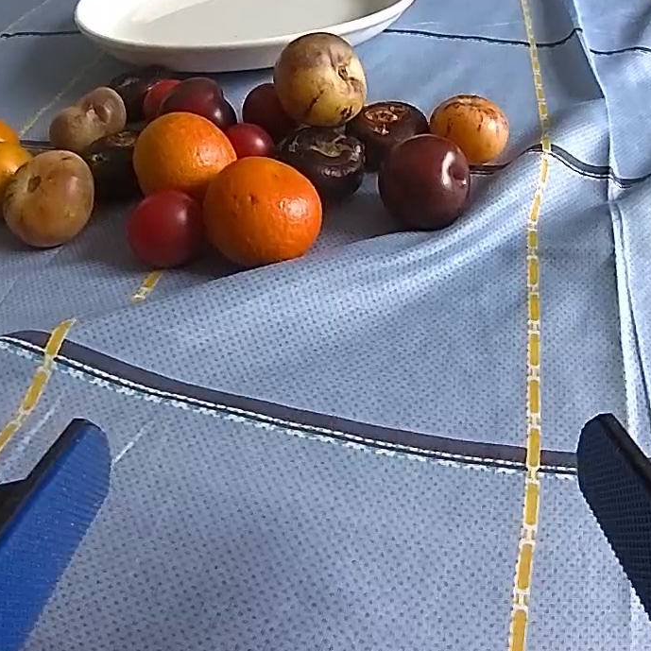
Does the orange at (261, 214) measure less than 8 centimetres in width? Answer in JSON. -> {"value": true}
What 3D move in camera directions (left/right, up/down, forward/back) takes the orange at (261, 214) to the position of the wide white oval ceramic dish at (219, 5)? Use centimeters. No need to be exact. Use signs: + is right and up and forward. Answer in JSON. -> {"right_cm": -7, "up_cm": 19, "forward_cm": 23}
